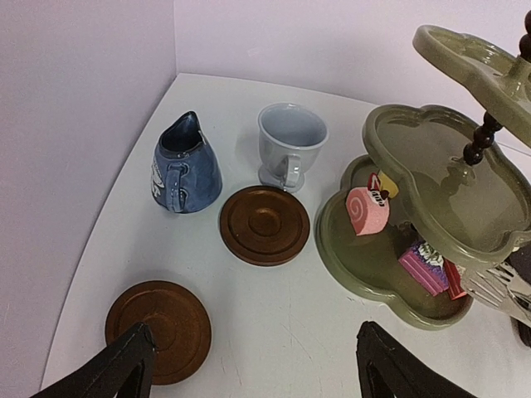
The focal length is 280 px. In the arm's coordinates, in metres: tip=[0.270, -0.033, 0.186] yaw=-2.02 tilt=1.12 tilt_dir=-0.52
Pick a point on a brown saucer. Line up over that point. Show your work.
Brown saucer: at (176, 317)
Going straight down, the gripper lands at: (231, 367)
Gap right in the image ≈ -0.058 m
Gap up in the image ≈ 0.046 m
Image right, in the arm's axes = (cos(yaw), sin(yaw)) = (cos(-2.02), sin(-2.02)) = (-0.434, -0.901)
Image up, in the arm's axes = (-sin(yaw), cos(yaw)) = (0.901, -0.434)
Move = gap right · image right + gap up · image up = -0.058 · (-0.434, -0.901) + 0.046 · (0.901, -0.434) = (0.067, 0.032) m
Target = tip + move = (0.270, -0.033) + (0.067, 0.032) = (0.337, -0.001) m
Length of the move = √(0.067² + 0.032²) = 0.074 m
Already lined up (within 0.02 m)? 0.074 ≥ 0.02, so no
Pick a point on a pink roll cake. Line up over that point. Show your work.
Pink roll cake: at (367, 209)
Going straight down, the gripper lands at: (231, 367)
Gap right in the image ≈ 0.151 m
Gap up in the image ≈ 0.168 m
Image right, in the arm's axes = (cos(yaw), sin(yaw)) = (cos(-2.02), sin(-2.02)) = (-0.434, -0.901)
Image up, in the arm's axes = (-sin(yaw), cos(yaw)) = (0.901, -0.434)
Move = gap right · image right + gap up · image up = 0.151 · (-0.434, -0.901) + 0.168 · (0.901, -0.434) = (0.086, -0.209) m
Target = tip + move = (0.270, -0.033) + (0.086, -0.209) = (0.356, -0.242) m
Length of the move = √(0.086² + (-0.209)²) = 0.226 m
Already lined up (within 0.02 m)? 0.226 ≥ 0.02, so no
